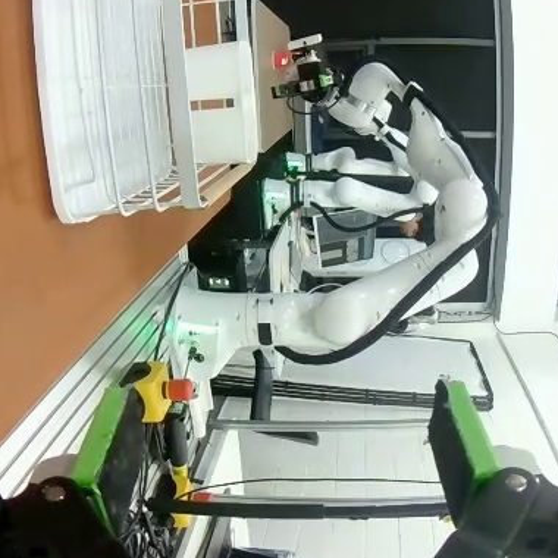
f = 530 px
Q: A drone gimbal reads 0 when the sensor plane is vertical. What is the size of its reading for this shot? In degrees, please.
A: 7°
